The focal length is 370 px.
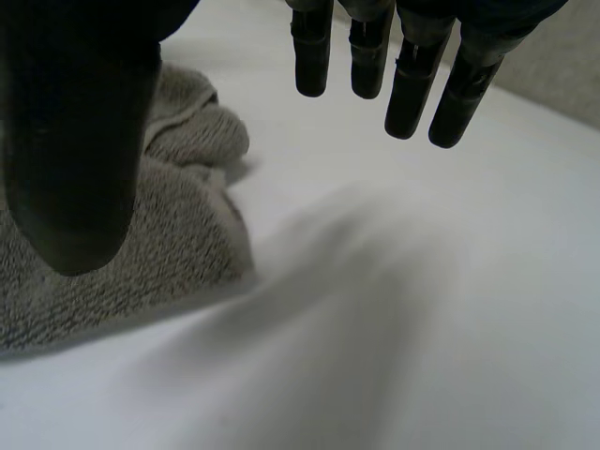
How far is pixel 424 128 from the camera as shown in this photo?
17.09 inches

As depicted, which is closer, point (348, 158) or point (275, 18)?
point (348, 158)

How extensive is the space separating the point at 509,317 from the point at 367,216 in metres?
0.133

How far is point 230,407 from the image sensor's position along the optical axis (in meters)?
0.210

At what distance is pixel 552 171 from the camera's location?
42.6 centimetres

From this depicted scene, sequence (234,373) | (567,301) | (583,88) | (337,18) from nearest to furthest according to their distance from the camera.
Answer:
(234,373) → (567,301) → (583,88) → (337,18)

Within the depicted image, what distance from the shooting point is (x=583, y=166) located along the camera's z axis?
451 millimetres

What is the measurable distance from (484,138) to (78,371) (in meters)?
0.472

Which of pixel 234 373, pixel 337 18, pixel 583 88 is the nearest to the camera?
pixel 234 373

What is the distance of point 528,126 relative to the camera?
20.16 inches

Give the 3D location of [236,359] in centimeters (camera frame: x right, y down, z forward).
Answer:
(-3.7, 8.5, 22.8)

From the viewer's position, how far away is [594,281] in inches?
12.22

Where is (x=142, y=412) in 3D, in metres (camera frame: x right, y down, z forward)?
(-0.085, 0.105, 0.201)

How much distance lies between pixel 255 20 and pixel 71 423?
0.657 meters

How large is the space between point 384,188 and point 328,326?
154mm

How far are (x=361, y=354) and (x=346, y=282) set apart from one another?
54 mm

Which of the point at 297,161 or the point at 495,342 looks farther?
the point at 297,161

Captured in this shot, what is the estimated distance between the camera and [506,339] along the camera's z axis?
263 mm

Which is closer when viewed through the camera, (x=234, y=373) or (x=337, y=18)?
(x=234, y=373)

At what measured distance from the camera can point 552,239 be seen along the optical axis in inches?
13.26

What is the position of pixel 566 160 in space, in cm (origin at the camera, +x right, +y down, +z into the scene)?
(33.5, -7.6, 45.4)

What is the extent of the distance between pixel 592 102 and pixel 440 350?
0.525 meters

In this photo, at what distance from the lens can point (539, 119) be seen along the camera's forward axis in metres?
0.541
